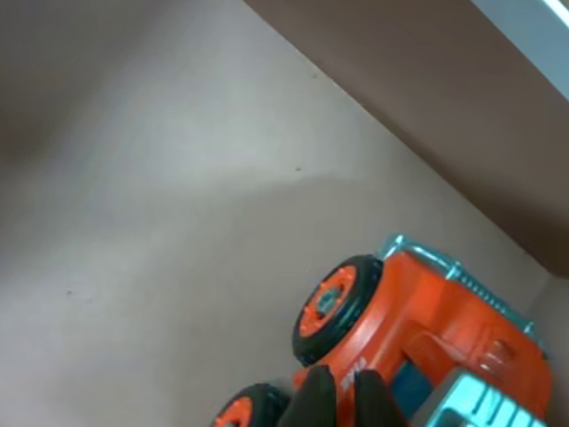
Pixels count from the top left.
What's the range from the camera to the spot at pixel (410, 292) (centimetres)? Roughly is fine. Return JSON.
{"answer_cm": 12}
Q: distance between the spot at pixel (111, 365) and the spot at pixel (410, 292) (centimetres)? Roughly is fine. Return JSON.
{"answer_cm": 8}
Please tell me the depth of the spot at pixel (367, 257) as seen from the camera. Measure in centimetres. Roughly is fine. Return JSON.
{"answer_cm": 13}
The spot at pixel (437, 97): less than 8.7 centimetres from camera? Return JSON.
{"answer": false}
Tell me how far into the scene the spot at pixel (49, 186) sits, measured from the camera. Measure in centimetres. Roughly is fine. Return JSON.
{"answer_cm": 14}
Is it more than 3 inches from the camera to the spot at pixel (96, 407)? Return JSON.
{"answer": true}
